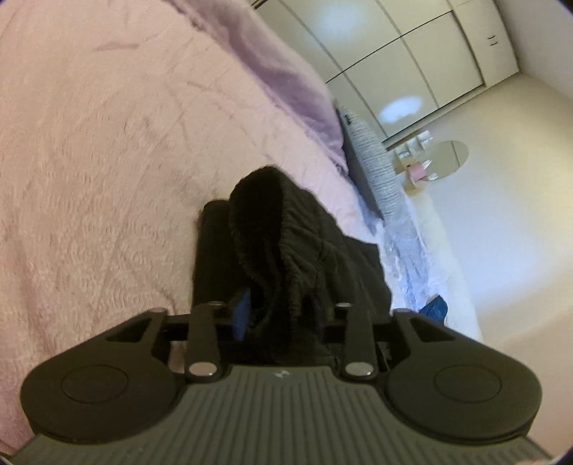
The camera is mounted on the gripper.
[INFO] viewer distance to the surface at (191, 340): 7.5 cm
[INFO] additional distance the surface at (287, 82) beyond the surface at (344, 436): 58.9 cm
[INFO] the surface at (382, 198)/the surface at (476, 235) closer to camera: the surface at (382, 198)
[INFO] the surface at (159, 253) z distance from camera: 16.9 cm
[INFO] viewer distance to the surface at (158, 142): 21.9 cm
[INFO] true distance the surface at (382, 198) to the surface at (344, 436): 81.8 cm
